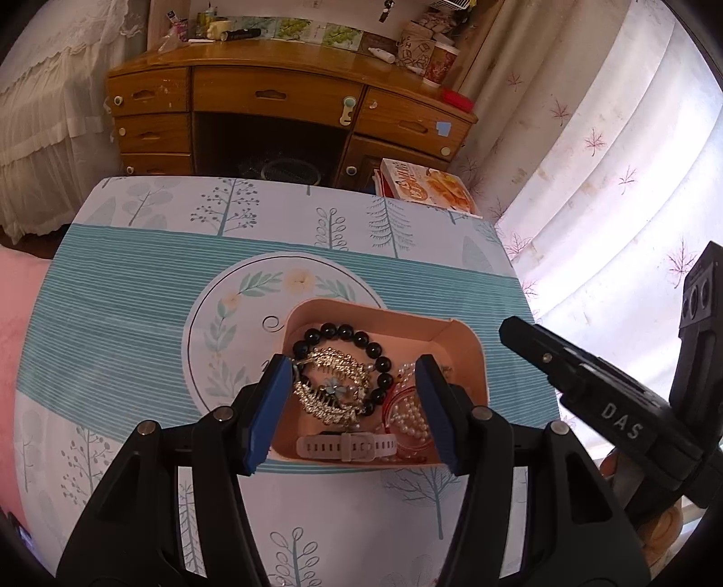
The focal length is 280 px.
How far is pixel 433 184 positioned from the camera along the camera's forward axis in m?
0.65

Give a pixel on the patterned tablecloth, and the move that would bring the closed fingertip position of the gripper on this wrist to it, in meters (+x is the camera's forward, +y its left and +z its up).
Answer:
[136, 316], offset (0.073, 0.208, 0.003)

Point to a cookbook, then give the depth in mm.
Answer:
[429, 190], 624 mm

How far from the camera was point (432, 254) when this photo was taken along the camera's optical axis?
35.4 centimetres

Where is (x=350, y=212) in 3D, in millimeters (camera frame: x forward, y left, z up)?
(356, 6, 93)

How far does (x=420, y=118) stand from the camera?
0.68 meters

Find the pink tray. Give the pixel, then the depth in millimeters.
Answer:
(457, 332), 250 millimeters

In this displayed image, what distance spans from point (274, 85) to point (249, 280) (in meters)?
0.63

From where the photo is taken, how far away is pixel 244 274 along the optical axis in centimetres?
26.5

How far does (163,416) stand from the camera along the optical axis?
16.9 cm

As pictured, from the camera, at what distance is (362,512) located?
171mm

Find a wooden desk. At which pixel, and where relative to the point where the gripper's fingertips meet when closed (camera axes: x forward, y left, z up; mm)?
[280, 95], offset (481, 201, 547)

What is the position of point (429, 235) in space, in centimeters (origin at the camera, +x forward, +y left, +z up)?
(37.4, -10.5, 6.7)

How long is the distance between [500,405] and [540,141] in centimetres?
61.7

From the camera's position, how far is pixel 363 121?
692 millimetres

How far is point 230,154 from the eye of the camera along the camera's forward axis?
0.92 metres

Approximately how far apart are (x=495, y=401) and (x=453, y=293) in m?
0.14

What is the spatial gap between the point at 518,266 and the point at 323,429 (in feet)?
1.76

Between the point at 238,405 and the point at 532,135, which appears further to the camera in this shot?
the point at 532,135

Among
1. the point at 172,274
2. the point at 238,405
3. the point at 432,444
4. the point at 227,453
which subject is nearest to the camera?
the point at 227,453

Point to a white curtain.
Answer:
(610,149)

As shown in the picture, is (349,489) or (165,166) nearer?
(349,489)
